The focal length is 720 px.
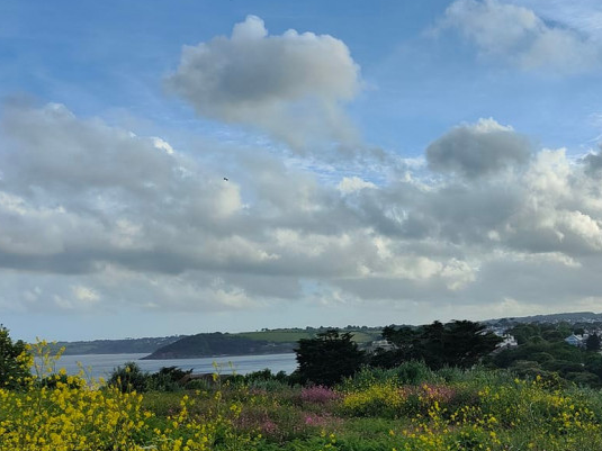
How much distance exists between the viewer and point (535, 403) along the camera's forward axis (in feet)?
46.1

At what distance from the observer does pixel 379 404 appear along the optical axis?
16.4m

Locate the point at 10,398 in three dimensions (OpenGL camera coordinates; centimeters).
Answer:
(-354, -216, -954)

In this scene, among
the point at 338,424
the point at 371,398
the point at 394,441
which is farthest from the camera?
the point at 371,398

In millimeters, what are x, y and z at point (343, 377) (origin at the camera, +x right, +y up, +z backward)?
(1419, -4897, -23053)

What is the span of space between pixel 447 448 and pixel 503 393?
5525mm

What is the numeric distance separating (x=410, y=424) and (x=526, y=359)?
22811mm

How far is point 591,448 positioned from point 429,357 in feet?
71.6

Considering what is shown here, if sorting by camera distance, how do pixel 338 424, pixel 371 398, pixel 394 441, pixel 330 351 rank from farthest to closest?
pixel 330 351 > pixel 371 398 > pixel 338 424 > pixel 394 441

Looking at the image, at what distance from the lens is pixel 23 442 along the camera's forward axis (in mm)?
6918

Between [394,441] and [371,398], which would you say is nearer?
[394,441]

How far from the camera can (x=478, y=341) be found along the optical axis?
28.3 meters

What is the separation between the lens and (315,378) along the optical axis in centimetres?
2452

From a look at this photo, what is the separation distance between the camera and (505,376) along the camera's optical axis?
18.5 m

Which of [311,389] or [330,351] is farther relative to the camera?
[330,351]

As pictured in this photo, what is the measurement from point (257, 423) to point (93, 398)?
5580mm

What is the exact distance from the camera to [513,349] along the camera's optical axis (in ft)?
121

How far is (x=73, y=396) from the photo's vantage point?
23.9 ft

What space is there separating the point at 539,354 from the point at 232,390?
24.8 meters

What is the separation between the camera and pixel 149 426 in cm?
1138

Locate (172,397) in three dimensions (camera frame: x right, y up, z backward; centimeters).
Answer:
(-245, -339, -1460)

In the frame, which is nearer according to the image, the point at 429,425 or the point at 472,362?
the point at 429,425

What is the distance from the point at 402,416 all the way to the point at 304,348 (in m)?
10.8
